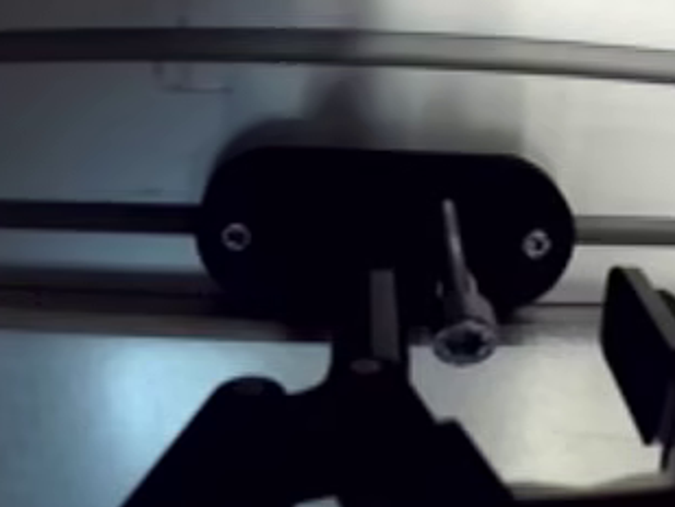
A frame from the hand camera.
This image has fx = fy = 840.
Q: please estimate depth for the small screw @ column 239, row 234
I need it in mm. Format: JSON
A: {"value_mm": 225}
Q: please estimate depth for the black plate @ column 311, row 228
I need it in mm. Format: JSON
A: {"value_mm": 225}
Q: please estimate depth for the bolt @ column 455, row 272
I need it in mm. Format: JSON
A: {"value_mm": 201}
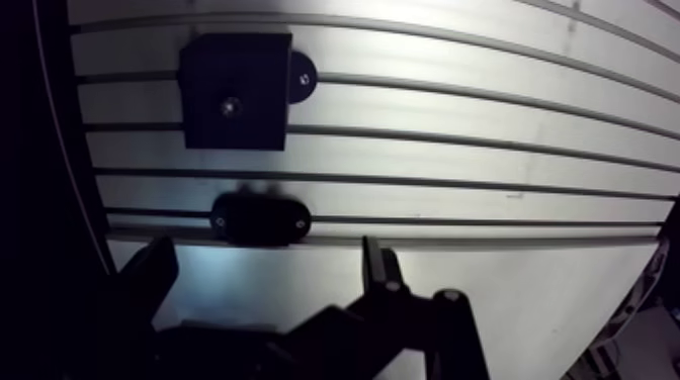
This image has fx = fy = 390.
Q: please estimate depth for point column 620, row 144
I need it in mm. Format: JSON
A: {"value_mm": 373}
Q: please estimate depth for the flange ear @ column 304, row 73
I need it in mm. Format: JSON
A: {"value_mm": 306}
Q: please estimate depth for point column 172, row 211
I need it in mm. Format: JSON
A: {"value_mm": 392}
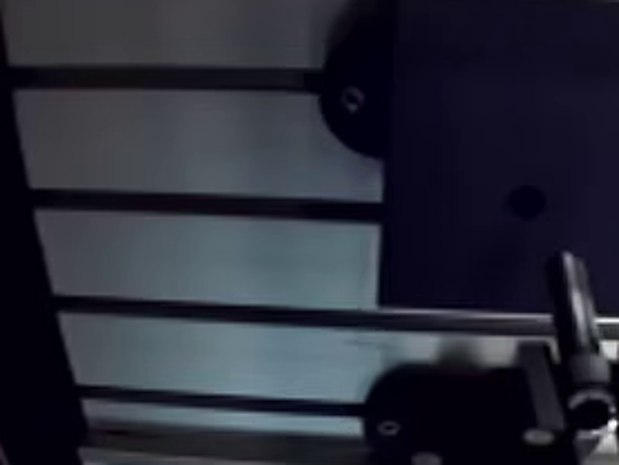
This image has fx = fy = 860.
Q: please estimate depth for the dark block @ column 526, row 144
I need it in mm. Format: JSON
A: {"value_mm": 208}
Q: please estimate depth for point column 128, row 381
I need it in mm. Format: JSON
A: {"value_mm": 365}
Q: please estimate depth for point column 608, row 16
I need it in mm. Format: JSON
A: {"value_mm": 237}
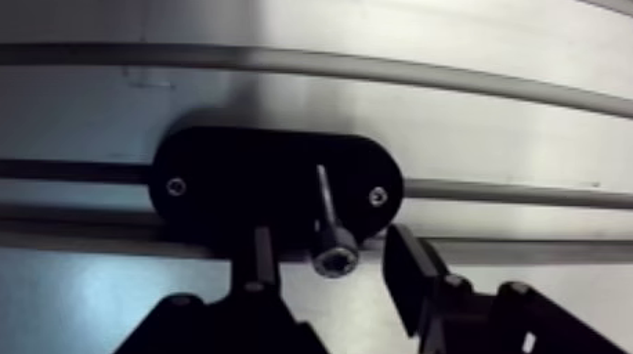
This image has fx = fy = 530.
Q: please estimate depth for the smooth plate @ column 43, row 333
I need it in mm. Format: JSON
A: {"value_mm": 218}
Q: please estimate depth for the black oval block @ column 237, row 187
I need it in mm. Format: JSON
A: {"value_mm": 206}
Q: please estimate depth for the dark socket-head bolt @ column 329, row 235
I need it in mm. Format: JSON
A: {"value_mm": 178}
